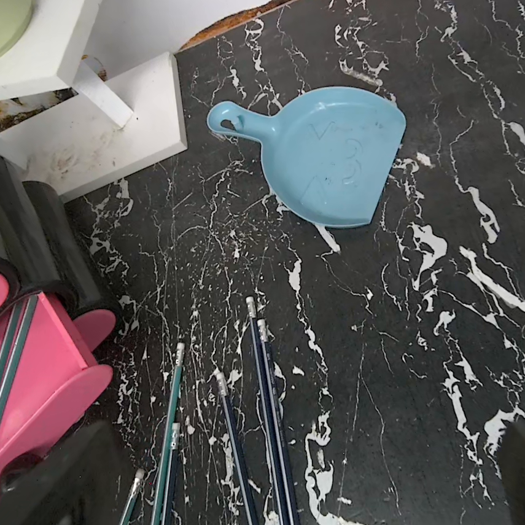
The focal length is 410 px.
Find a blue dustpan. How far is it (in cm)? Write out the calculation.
Pixel: (331, 140)
Edge pixels: (212, 108), (388, 175)
Apparent span = √((388 − 212)² + (175 − 108)²) = 188 px
Real span ≈ 20.2 cm
Distance = focal length × real span / apparent span = 410 × 20.2 / 188 = 44.1 cm
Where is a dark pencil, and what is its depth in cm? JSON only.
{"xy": [220, 381], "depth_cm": 36.5}
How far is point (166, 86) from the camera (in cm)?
52.6
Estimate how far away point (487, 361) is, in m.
0.316
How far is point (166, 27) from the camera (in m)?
0.576
